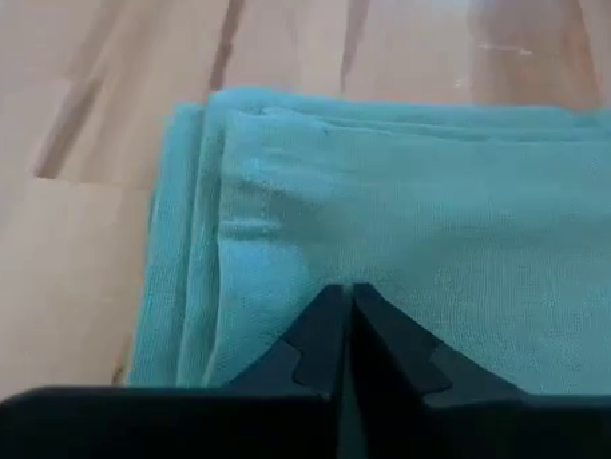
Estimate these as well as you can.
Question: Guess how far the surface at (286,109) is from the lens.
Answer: 14 centimeters

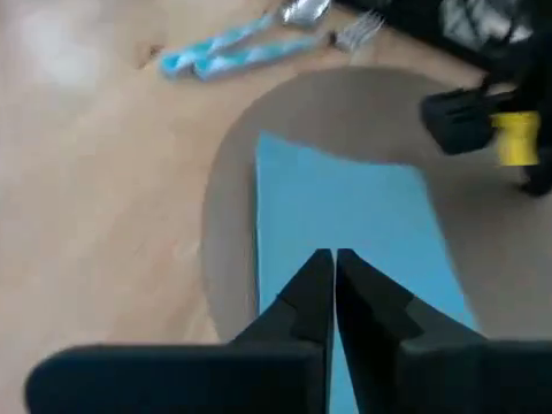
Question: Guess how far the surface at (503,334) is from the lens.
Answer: 20 centimeters

